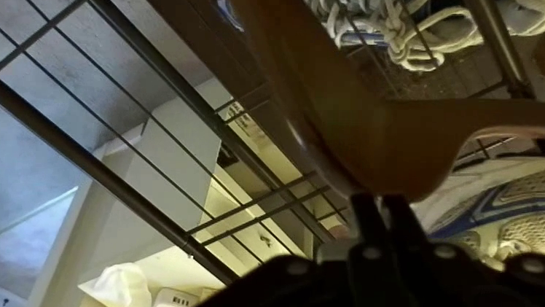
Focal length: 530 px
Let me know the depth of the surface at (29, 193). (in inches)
Approx. 82.8 inches
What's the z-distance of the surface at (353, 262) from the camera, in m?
Approx. 0.123 metres
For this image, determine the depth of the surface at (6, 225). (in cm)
Approx. 223.8 centimetres
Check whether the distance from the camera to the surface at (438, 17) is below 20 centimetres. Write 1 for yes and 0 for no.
0
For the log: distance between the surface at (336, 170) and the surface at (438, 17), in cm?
Approx. 24.7 centimetres
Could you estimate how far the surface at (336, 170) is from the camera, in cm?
Approx. 17.9 centimetres
